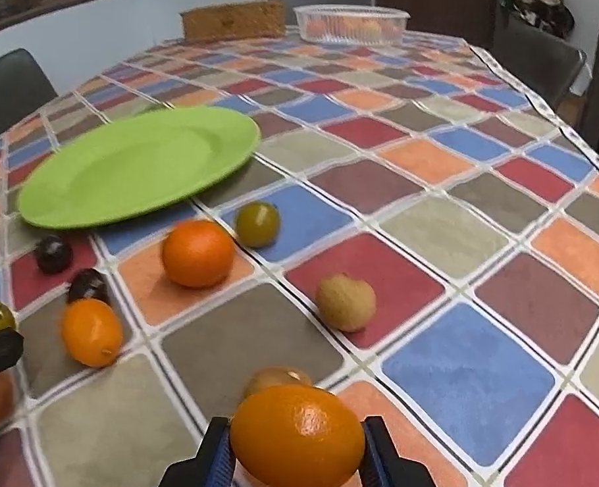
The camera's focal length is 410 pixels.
| nearer the camera, the surface at (390, 351) or the surface at (484, 115) | The surface at (390, 351). |
| range to the surface at (239, 281) | 22 cm. |
| the surface at (253, 280)/the surface at (179, 10) farther from lens | The surface at (179, 10). |
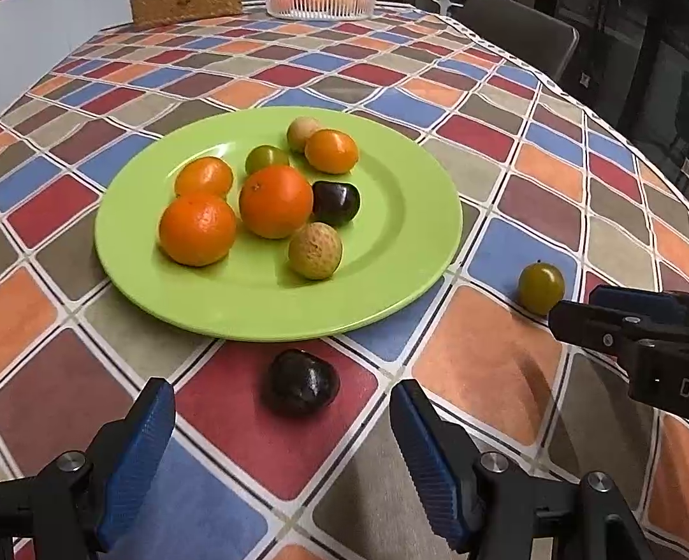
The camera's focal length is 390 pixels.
| nearer the camera, the surface at (368, 4) or the surface at (134, 337) | The surface at (134, 337). |
| range to the surface at (445, 300) | 20 cm. |
| the surface at (407, 67)/the surface at (366, 251) farther from lens | The surface at (407, 67). |
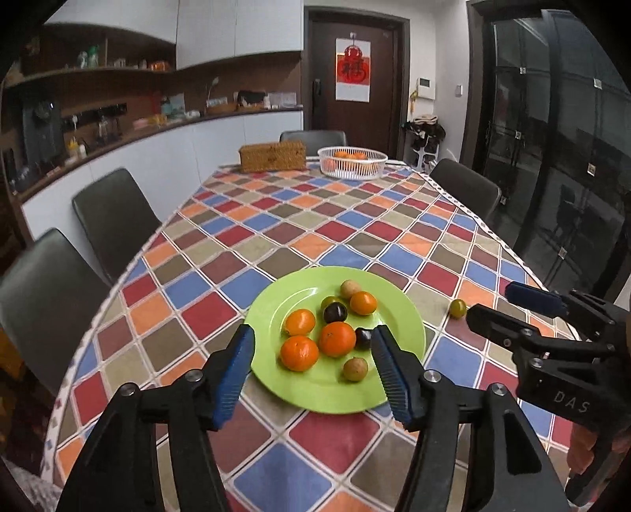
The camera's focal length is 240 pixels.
| nearer the camera, the surface at (168, 259) or the surface at (161, 368) | The surface at (161, 368). |
| range to the surface at (269, 449) | 18 cm. |
| the surface at (191, 77)/the surface at (178, 259) farther from lens | The surface at (191, 77). |
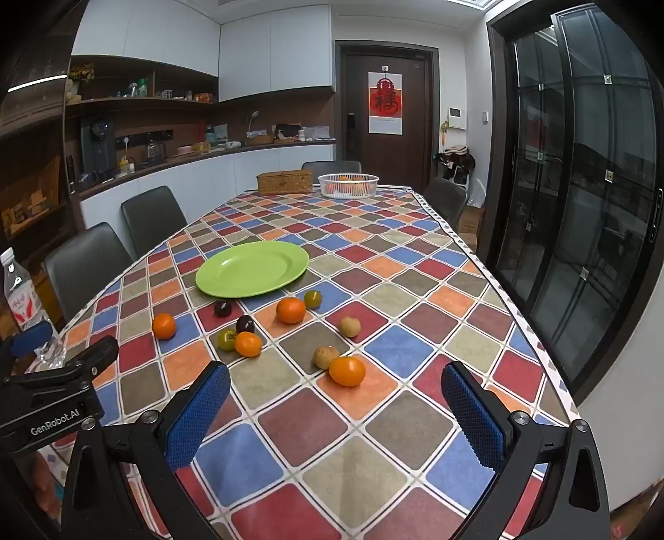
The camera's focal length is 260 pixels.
| nearer the camera, the surface at (274, 210) or the surface at (534, 293) | The surface at (274, 210). |
| range to the surface at (350, 284) | 44 cm. |
| the surface at (391, 265)/the surface at (315, 413) farther from lens | The surface at (391, 265). |
